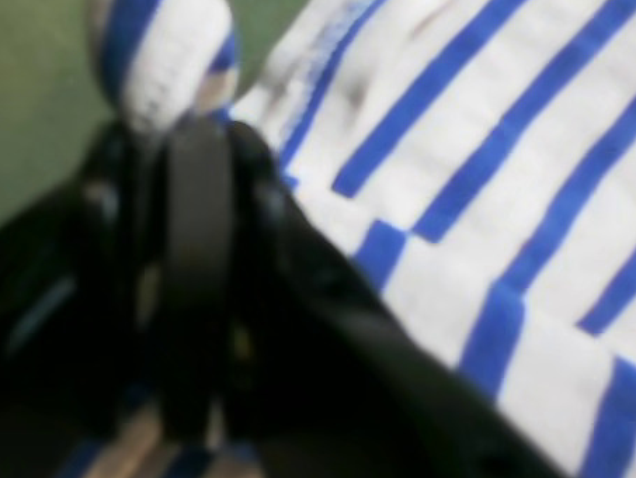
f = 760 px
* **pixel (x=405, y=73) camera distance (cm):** 17
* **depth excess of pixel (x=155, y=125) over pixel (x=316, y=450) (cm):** 3
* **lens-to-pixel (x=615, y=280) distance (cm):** 17
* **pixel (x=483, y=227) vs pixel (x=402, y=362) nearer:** pixel (x=402, y=362)
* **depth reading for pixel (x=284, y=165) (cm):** 16
